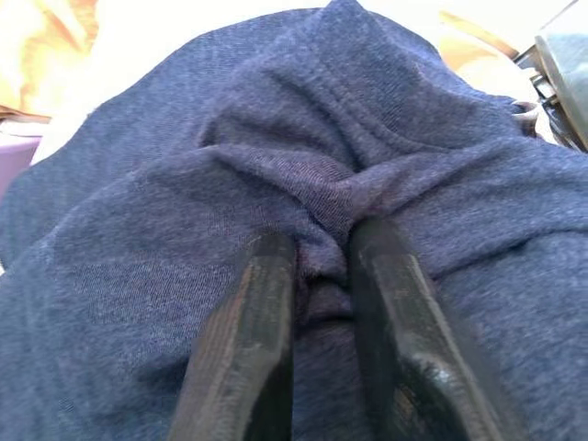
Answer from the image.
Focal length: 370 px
Estimate the camera's range to the point at (514, 348). Report lengths in inches. A rough figure will do. Use a full sentence. The distance from the camera to the point at (514, 348) comes out to 3 in.
How far from the camera would you say the point at (100, 274) is? Report lengths in inches. A rough figure will do. Use a full sentence. The camera is separated from the point at (100, 274) by 4 in.
Give the 3D distance separating the point at (415, 241) and the point at (291, 115). Report lengths in inches. A rough figure will do. Use a full sentence. The point at (291, 115) lies at a distance from the point at (415, 241) of about 2 in.
Which has more distance from the camera: the point at (415, 241) or the point at (398, 270)? Use a full sentence. Comparing the point at (398, 270) with the point at (415, 241), the object at greater depth is the point at (415, 241).
Report the point-to-point distance between the point at (514, 348) and the point at (503, 229). Report lengths in inches. A rough figure will do. Use a full sentence. The point at (514, 348) and the point at (503, 229) are 1 in apart.
